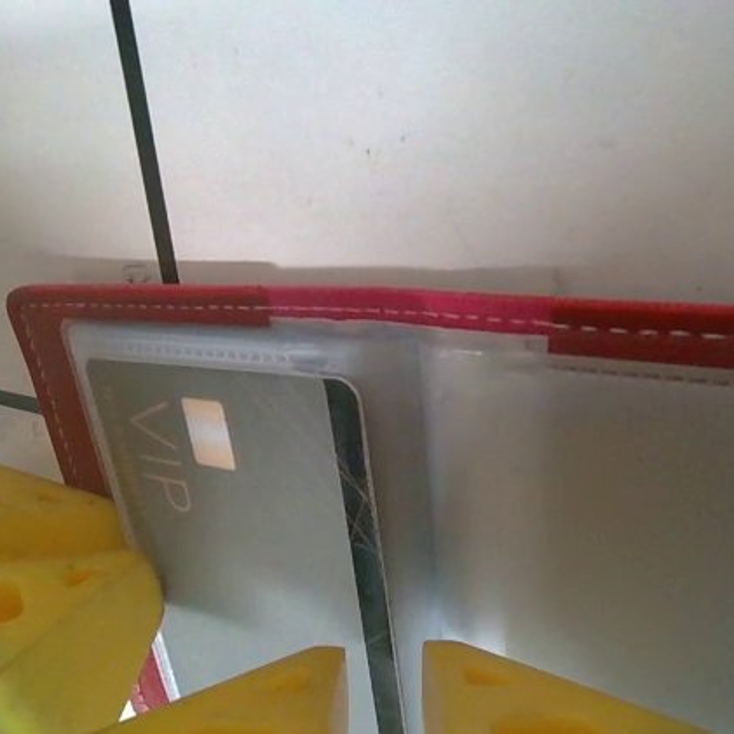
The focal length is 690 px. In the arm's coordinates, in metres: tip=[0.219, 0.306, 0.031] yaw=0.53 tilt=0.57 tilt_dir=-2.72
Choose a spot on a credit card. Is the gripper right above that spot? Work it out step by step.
Credit card: at (250, 506)
Going straight down, the gripper lands at: (421, 635)
Offset right in the image ≈ -0.029 m
Offset up in the image ≈ 0.014 m
Image right, in the arm's axes = (cos(yaw), sin(yaw)) = (cos(0.53), sin(0.53)) = (0.863, 0.506)
Image up, in the arm's axes = (-sin(yaw), cos(yaw)) = (-0.506, 0.863)
Move = offset right × image right + offset up × image up = -0.029 × (0.863, 0.506) + 0.014 × (-0.506, 0.863) = (-0.032, -0.003) m
Target = tip + move = (0.219, 0.306) + (-0.032, -0.003) = (0.187, 0.303) m
Length of the move = √((-0.032)² + (-0.003)²) = 0.032 m
Lined up (within 0.02 m)? 0.032 ≥ 0.02, so no
